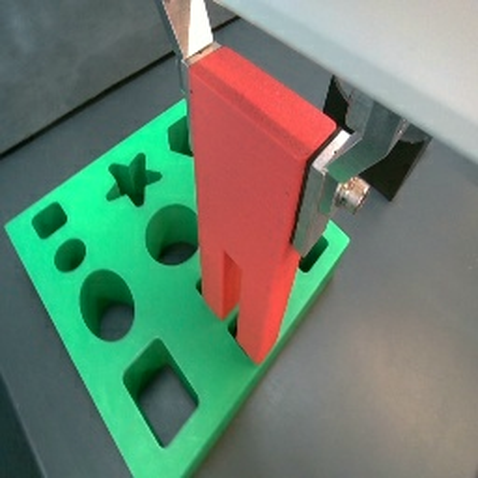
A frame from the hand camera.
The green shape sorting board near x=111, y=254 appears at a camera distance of 10.0 inches.
